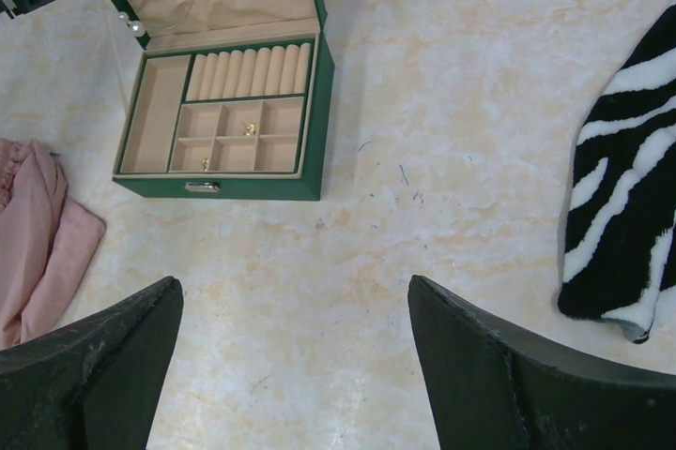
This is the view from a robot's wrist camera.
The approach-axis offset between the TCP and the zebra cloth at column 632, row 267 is 9.2 cm.
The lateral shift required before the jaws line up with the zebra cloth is 25.3 cm right.
